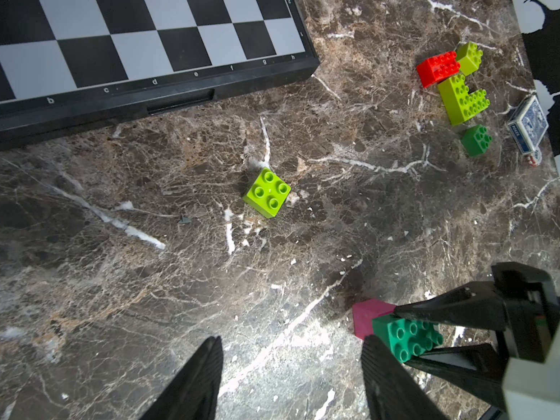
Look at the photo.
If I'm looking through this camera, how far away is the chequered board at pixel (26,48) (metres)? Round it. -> 0.15
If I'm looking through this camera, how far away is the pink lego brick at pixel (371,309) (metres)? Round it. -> 0.24
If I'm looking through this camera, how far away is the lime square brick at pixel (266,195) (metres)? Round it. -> 0.22
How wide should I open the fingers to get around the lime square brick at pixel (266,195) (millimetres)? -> 31
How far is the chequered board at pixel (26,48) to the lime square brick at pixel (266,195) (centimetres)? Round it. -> 18
